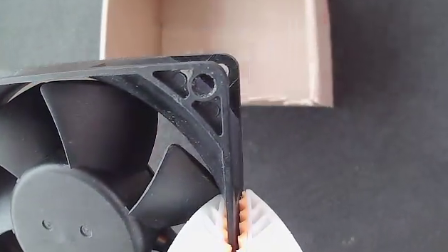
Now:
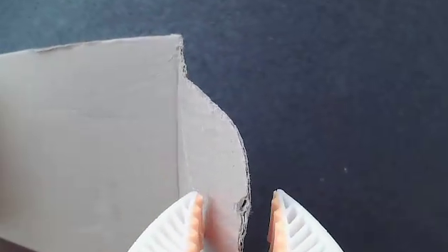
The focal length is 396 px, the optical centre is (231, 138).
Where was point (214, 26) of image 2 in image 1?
out of view
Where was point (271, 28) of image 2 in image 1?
out of view
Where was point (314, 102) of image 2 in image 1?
out of view
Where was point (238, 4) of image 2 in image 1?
out of view
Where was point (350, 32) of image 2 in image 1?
out of view
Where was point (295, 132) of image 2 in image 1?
out of view
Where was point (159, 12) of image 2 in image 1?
out of view
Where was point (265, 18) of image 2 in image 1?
out of view
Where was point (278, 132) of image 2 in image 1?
out of view
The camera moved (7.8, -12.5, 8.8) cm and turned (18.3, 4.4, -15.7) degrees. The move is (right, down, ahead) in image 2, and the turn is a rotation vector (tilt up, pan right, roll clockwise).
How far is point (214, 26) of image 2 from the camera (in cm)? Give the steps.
Same point in image 1: out of view, so can't triangulate
Depth by eye ≈ 34.8 cm
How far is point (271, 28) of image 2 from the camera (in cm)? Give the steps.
Same point in image 1: out of view, so can't triangulate
Depth by eye ≈ 33.3 cm
